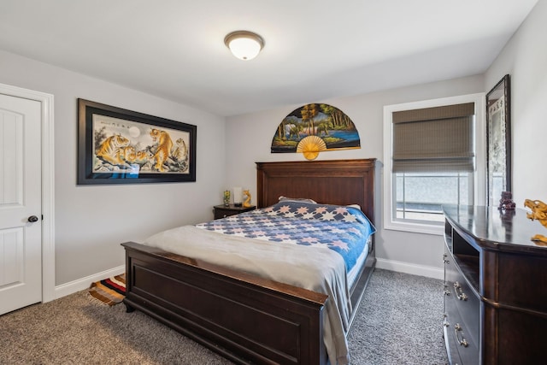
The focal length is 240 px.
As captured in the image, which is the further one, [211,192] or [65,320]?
[211,192]

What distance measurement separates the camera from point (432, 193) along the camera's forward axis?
312cm

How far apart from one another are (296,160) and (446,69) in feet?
7.23

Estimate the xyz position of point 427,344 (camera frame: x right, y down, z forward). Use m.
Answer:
(1.17, 1.24, 1.82)

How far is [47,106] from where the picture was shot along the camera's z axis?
2441mm

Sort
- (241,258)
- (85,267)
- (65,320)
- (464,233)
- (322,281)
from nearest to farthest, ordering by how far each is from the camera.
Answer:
(464,233) < (322,281) < (241,258) < (65,320) < (85,267)

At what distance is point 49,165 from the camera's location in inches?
97.1

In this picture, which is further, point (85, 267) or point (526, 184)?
point (85, 267)

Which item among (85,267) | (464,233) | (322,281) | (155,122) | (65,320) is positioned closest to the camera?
(464,233)

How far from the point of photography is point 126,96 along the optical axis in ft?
10.3

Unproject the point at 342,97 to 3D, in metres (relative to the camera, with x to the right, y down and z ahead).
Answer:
(1.02, -1.26, 3.56)

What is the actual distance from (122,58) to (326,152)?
2.78m

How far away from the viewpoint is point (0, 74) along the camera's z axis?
2201 millimetres

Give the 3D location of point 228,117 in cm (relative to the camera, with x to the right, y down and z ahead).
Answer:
(-88, -127, 469)

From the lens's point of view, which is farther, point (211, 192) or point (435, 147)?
point (211, 192)

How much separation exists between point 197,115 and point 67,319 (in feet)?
10.3

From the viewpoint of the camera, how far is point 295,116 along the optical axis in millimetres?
3951

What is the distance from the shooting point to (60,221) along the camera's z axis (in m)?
2.57

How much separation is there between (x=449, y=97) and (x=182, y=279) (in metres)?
3.51

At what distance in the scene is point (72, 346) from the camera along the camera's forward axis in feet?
5.89

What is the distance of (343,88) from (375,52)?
93cm

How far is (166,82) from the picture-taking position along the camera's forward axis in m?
2.98

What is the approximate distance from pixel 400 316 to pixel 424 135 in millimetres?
2165
